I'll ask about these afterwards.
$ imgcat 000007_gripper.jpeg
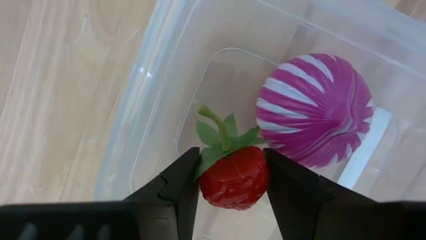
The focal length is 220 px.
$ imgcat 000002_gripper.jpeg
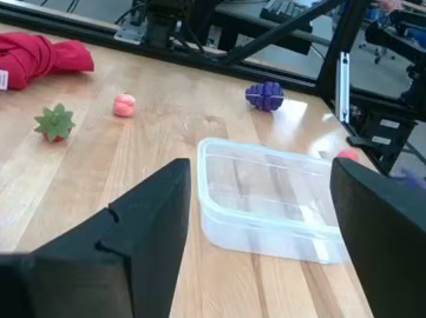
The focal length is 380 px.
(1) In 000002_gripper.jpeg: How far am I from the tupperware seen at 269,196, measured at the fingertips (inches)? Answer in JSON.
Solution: {"value_in": 13.0}
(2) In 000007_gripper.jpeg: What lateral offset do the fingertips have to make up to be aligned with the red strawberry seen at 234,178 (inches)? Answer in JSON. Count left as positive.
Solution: {"left_in": 0.1}
